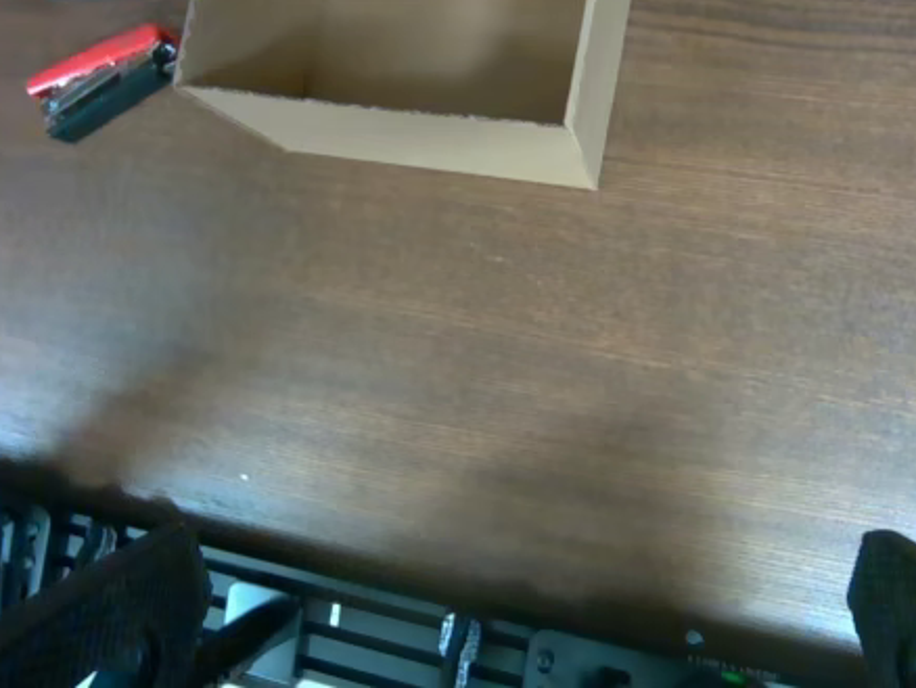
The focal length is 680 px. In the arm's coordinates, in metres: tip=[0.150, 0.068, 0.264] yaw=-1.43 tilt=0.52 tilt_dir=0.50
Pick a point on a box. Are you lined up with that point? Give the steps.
Box: at (392, 49)
Spot straight below the gripper: (632, 402)
Error right in the image ≈ -0.142 m
Error up in the image ≈ 0.207 m
Image right, in the arm's axes = (cos(yaw), sin(yaw)) = (cos(-1.43), sin(-1.43)) = (0.140, -0.990)
Image up, in the arm's axes = (-sin(yaw), cos(yaw)) = (0.990, 0.140)
Move = error right × image right + error up × image up = -0.142 × (0.140, -0.990) + 0.207 × (0.990, 0.140) = (0.185, 0.170) m
New position = tip + move = (0.150, 0.068) + (0.185, 0.170) = (0.335, 0.238) m
Length of the move = √(0.185² + 0.170²) = 0.251 m
Lined up (within 0.02 m)? 0.251 ≥ 0.02, so no
